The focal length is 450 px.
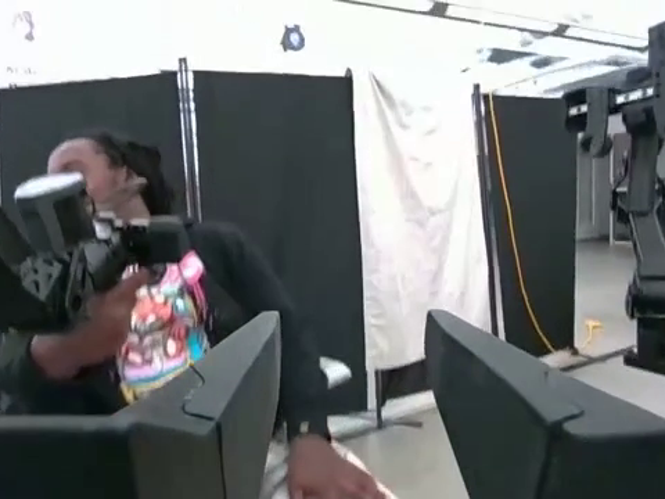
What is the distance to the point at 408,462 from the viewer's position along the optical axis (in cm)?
197.4

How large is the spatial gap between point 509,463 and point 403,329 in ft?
7.95

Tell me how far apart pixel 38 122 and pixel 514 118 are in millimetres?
2500

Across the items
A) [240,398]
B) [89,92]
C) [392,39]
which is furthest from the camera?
[392,39]

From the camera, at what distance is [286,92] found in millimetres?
2105

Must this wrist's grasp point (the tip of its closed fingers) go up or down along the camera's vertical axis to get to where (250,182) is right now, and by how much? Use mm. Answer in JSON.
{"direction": "up", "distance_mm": 327}

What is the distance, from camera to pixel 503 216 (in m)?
2.70

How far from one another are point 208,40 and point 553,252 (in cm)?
250.5

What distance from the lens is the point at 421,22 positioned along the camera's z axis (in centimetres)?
319.7

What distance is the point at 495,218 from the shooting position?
2.67m

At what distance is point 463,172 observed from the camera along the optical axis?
257.9 cm

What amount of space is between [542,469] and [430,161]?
2.50m

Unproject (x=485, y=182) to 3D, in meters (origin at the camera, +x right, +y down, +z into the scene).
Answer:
(0.873, -0.385, 2.624)

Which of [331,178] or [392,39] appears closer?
[331,178]

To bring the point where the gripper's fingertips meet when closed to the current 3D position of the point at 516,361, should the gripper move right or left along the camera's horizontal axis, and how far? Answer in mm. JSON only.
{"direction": "right", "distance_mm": 27}

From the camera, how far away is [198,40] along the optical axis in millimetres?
2564

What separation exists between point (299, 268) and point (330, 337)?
15.13 inches

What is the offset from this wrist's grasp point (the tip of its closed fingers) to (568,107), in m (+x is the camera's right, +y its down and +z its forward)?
(0.346, -0.230, 0.575)

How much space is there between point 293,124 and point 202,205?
576 millimetres

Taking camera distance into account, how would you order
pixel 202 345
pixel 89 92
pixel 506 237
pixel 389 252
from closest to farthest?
pixel 202 345 < pixel 89 92 < pixel 389 252 < pixel 506 237

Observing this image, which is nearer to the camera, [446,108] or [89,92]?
[89,92]

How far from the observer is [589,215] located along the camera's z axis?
501.5 centimetres

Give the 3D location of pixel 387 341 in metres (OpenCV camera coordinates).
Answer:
(0.285, 0.487, 2.386)

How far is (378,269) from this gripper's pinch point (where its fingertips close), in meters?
2.23

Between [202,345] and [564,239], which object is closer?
[202,345]

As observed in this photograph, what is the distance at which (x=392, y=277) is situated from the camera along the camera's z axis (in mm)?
2381

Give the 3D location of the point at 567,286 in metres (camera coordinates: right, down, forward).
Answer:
(1.560, 0.245, 3.067)
